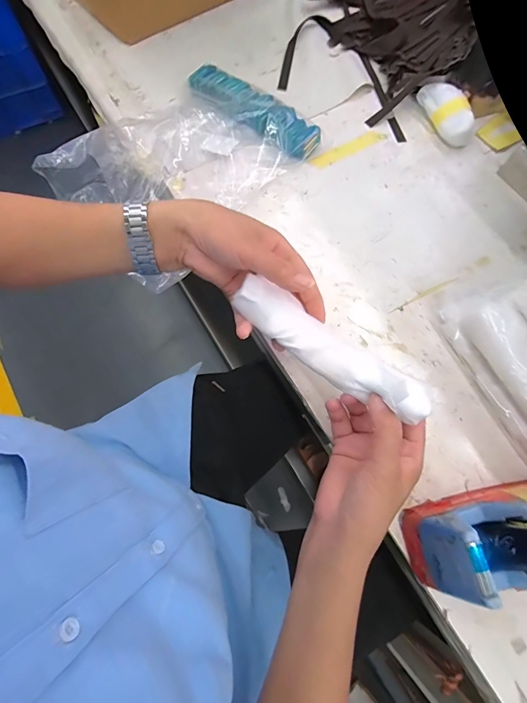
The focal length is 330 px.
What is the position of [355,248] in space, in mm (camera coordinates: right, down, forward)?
(129, -146, 472)

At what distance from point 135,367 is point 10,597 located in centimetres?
117.5

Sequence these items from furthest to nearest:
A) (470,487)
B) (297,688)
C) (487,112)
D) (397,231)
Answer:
(487,112) > (397,231) > (470,487) > (297,688)

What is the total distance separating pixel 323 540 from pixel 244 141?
522mm

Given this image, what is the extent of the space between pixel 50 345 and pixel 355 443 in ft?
3.892

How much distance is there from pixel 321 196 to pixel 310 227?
0.060m

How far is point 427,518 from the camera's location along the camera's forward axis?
326 millimetres

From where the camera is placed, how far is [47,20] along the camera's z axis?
2.023ft

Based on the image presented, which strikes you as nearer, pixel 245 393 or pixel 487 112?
pixel 245 393

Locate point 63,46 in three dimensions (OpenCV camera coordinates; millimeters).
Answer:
(-353, -540, 593)

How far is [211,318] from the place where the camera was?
4.353 feet

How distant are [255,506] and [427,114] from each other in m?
1.062

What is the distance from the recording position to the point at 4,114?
138.4 centimetres

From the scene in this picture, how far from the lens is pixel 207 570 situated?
31.1 cm

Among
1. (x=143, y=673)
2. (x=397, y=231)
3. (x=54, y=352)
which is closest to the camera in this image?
(x=143, y=673)

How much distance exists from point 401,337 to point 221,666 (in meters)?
0.379

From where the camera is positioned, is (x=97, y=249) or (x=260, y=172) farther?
(x=260, y=172)

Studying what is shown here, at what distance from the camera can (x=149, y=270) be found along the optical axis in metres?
0.328

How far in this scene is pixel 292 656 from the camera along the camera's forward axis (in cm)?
27.7

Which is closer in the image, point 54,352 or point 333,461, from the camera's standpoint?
point 333,461

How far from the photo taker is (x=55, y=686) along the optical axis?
0.164 metres

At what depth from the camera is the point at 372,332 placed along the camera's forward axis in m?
0.433

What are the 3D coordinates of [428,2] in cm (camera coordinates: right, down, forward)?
(29.8, -63.3, 60.6)
